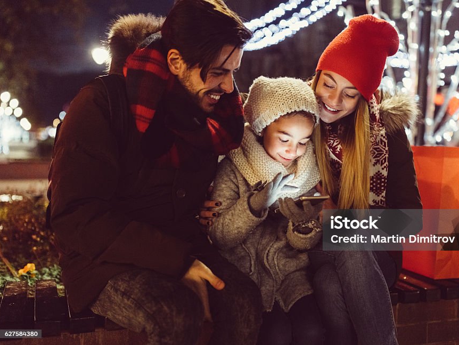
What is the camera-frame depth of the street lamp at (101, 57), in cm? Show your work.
Edges: (91, 55), (109, 55)
Actual size parallel to the image plane: about 26.4 cm
Apparent size = 109 - 91 = 18 px
Focal length: about 500 px
Distance = focal length * actual size / apparent size = 500 * 26.4 / 18 = 733.3 cm
